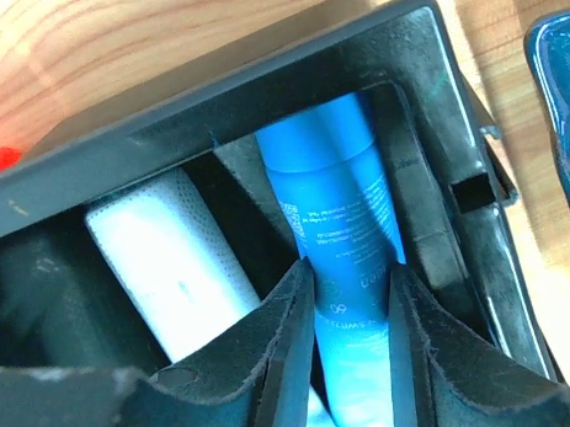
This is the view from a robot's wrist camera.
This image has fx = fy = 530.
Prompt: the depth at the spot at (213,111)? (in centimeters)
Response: Depth: 9.3 cm.

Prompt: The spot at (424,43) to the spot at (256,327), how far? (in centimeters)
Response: It's about 5.6 cm.

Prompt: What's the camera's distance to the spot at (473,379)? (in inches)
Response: 2.7 in or so.

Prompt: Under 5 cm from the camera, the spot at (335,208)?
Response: no

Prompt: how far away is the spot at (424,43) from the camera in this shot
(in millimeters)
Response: Approximately 86 mm.

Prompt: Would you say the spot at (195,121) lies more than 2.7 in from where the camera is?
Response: yes

